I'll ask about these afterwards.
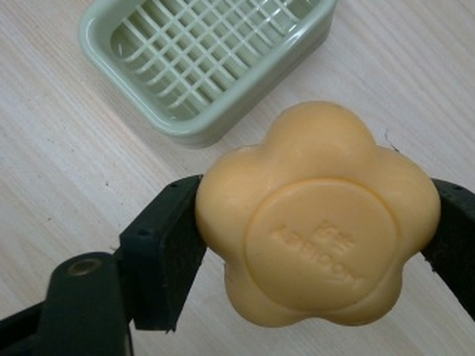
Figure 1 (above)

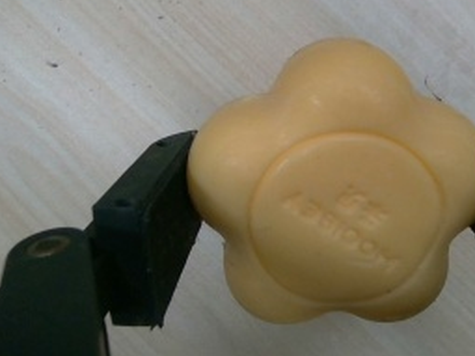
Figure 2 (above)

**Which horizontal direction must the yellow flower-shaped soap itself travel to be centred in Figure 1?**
left

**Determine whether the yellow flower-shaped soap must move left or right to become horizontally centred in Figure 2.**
left

